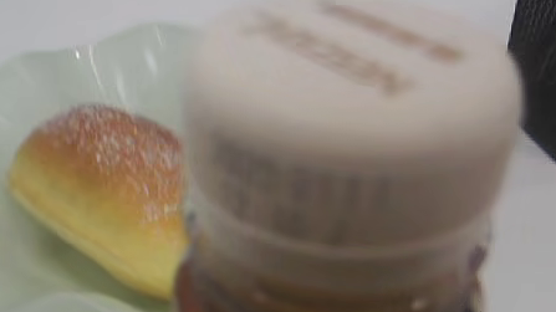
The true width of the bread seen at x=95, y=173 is 5.8 cm.
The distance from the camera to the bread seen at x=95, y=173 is 23.3 cm.
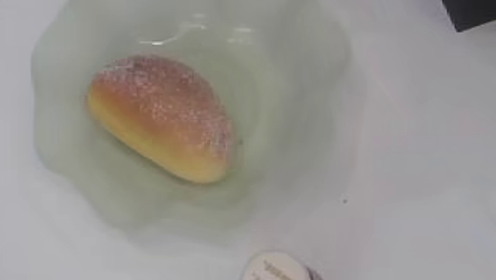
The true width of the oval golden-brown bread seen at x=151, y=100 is 6.6 cm.
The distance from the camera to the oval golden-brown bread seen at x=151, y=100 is 49.3 cm.
